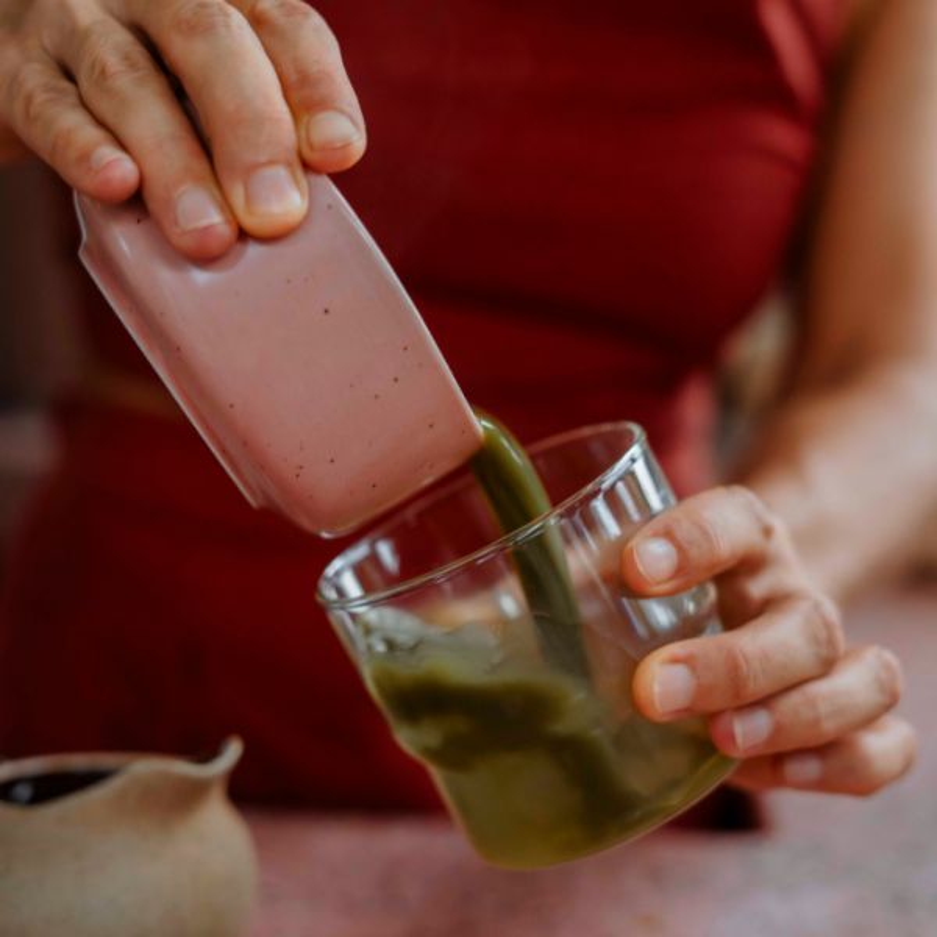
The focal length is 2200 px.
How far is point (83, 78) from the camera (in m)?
0.482
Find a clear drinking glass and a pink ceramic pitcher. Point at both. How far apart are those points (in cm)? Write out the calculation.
Clear drinking glass: at (528, 664), depth ≈ 48.8 cm
Pink ceramic pitcher: at (289, 358), depth ≈ 45.8 cm
Gap across the image ≈ 8.3 cm
Depth gap = 48.8 − 45.8 = 3.0 cm
Total distance = √(gap across the image² + depth gap²) = √(8.3² + 3.0²) = 8.8 cm
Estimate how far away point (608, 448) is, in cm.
54.7
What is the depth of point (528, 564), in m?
0.482
